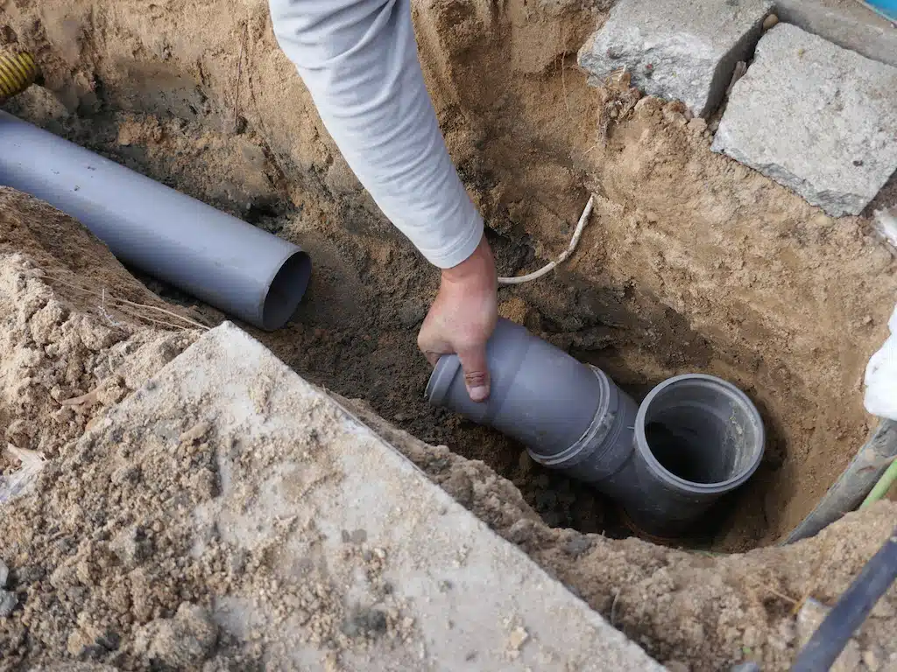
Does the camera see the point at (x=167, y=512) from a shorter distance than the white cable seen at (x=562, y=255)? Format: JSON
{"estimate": true}

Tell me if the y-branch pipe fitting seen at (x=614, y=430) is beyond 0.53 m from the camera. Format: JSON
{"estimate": true}

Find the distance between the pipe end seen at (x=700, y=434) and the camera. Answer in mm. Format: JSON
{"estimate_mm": 901}

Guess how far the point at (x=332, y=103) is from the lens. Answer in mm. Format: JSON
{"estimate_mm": 598}

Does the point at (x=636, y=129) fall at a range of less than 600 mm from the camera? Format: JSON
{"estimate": false}

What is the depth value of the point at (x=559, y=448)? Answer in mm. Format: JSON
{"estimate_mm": 846}

